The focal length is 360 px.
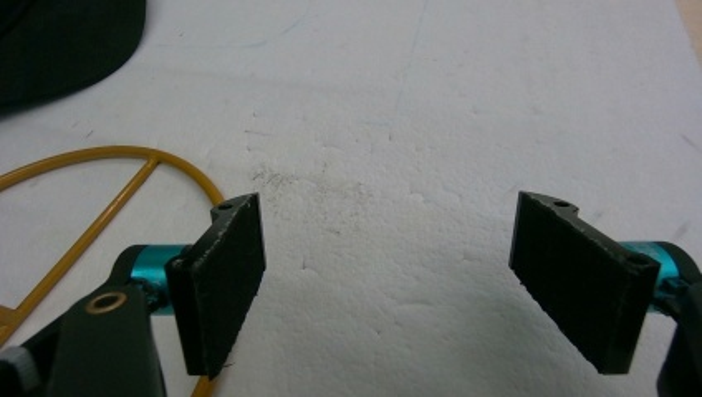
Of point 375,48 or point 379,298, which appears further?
point 375,48

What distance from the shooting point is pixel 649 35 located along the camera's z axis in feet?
0.566

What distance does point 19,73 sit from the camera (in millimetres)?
205

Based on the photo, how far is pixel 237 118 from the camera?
0.176 m

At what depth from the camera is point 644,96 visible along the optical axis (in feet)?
0.490

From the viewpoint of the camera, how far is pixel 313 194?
0.142 metres

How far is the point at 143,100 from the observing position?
0.195 meters

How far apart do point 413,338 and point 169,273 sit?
71mm

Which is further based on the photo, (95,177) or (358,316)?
(95,177)

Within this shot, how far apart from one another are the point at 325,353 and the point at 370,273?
0.028m

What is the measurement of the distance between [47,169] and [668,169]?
0.258 metres

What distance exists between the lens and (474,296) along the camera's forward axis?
0.361ft

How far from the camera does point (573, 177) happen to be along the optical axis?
0.428 ft

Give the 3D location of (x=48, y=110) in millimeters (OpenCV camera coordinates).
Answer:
(-169, -50, 201)

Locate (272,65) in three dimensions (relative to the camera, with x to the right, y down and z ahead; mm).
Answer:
(-43, -73, 199)

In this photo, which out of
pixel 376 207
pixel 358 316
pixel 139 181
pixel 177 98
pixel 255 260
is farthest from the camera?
pixel 177 98

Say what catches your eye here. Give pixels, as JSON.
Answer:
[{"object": "ring", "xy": [101, 153]}]

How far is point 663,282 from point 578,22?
173 mm
